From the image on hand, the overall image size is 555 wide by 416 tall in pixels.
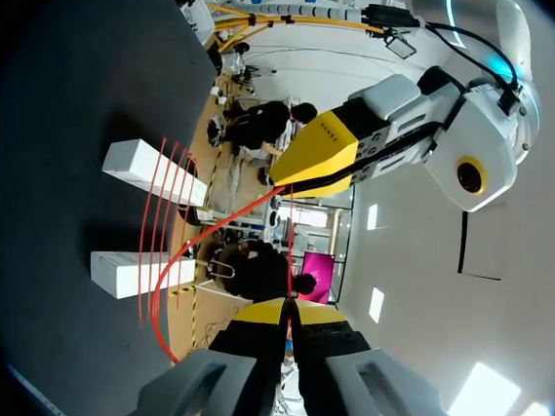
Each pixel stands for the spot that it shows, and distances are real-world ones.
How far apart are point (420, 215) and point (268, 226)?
2041mm

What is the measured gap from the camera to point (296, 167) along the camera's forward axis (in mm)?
104

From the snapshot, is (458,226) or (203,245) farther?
(203,245)

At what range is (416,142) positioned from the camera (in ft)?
0.397

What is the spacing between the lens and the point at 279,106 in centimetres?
174.3

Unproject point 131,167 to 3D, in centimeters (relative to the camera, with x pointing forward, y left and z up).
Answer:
(28.0, 25.0, 7.0)

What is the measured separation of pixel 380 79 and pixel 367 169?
2.979m

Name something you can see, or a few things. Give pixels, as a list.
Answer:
- tape (217, 228)

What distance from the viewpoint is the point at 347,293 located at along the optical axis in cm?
540.5

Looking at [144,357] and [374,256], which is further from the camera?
[374,256]

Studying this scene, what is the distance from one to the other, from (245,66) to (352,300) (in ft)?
18.266

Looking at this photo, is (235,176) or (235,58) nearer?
(235,58)

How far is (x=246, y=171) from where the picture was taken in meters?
3.361

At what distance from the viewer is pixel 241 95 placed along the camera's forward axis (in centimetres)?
252.9

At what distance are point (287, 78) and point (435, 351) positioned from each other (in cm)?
388.6

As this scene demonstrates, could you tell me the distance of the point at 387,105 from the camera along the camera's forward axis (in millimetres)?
84

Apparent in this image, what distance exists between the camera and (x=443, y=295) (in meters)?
1.426

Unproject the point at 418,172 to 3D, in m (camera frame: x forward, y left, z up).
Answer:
(2.458, -2.054, 0.526)
